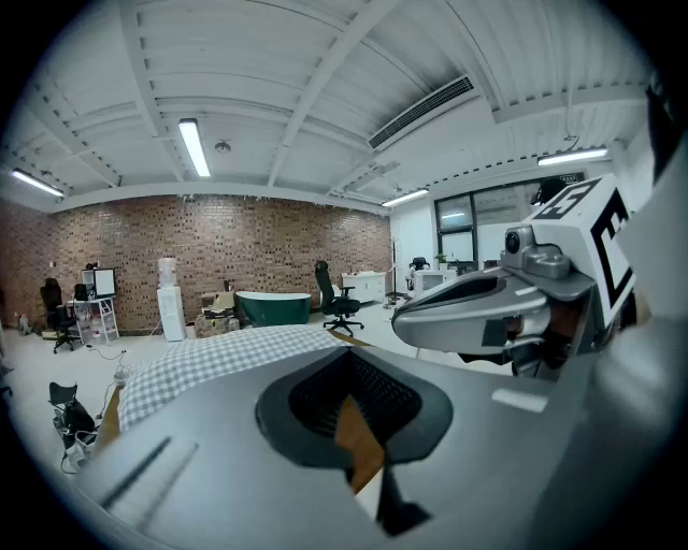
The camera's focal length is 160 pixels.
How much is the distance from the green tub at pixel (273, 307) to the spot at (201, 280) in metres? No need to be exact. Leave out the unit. 1.5
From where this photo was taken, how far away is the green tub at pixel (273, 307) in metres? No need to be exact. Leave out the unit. 2.5
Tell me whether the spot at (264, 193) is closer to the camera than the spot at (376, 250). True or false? True.
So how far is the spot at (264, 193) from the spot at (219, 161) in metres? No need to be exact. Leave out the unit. 1.1
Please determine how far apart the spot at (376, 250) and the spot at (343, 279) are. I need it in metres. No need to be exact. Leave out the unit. 1.7
